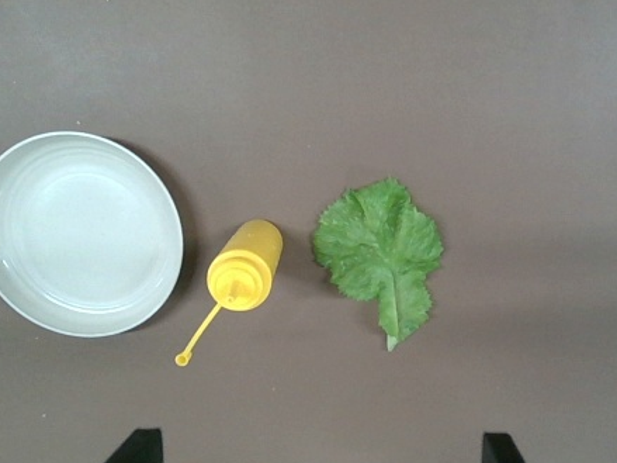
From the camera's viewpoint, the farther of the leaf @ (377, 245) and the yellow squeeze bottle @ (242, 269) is the leaf.
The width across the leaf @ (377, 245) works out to 14cm.
